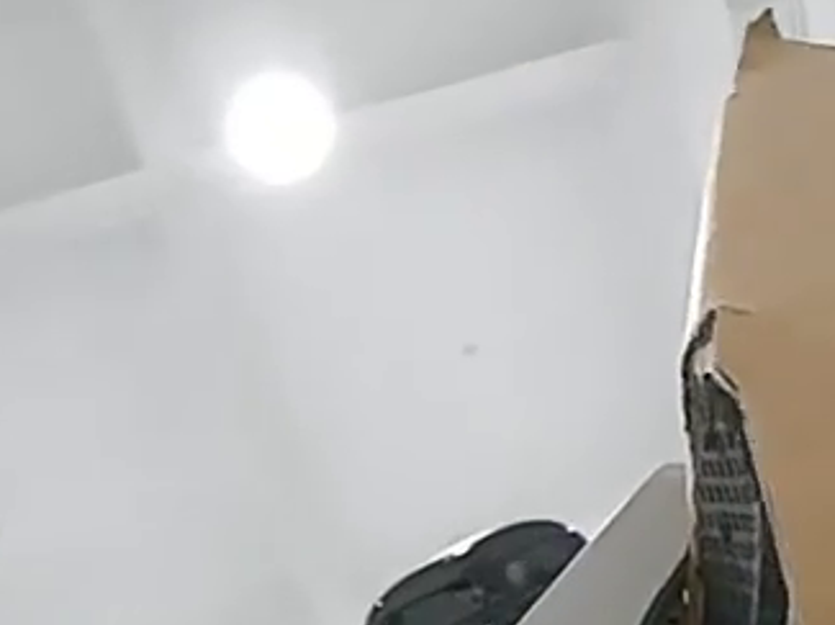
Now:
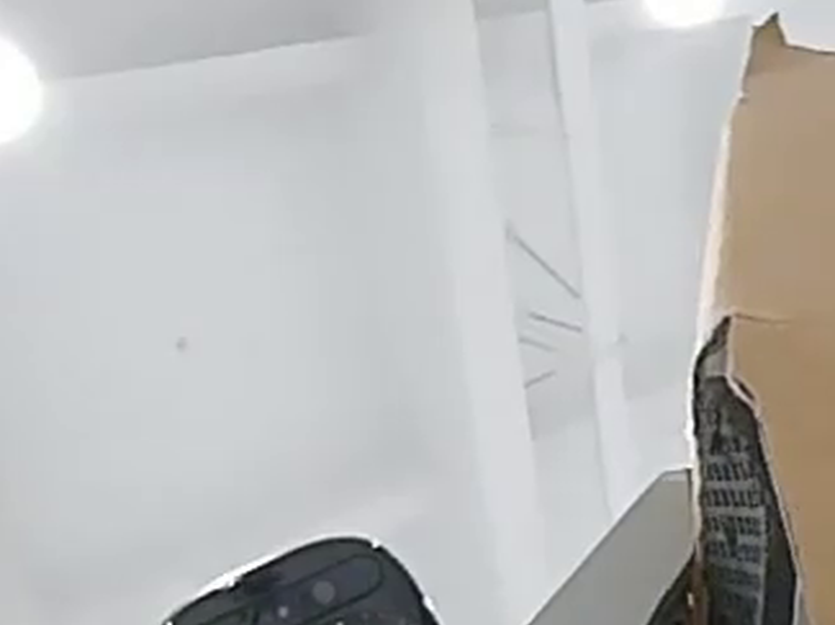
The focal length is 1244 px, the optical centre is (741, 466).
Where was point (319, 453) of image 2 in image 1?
[601, 440]
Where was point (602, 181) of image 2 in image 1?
out of view
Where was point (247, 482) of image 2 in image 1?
[537, 469]
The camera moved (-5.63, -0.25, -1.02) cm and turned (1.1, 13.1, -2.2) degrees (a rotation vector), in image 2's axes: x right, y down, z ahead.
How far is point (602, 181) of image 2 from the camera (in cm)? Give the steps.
Match in image 1: out of view, so can't triangulate
Depth by eye ≈ 387.7 cm
